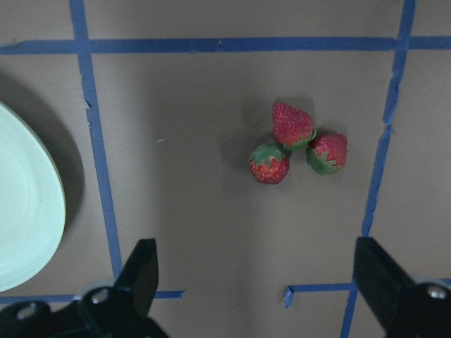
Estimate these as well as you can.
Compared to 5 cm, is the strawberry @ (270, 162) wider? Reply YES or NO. NO.
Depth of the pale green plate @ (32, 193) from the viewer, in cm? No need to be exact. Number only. 27
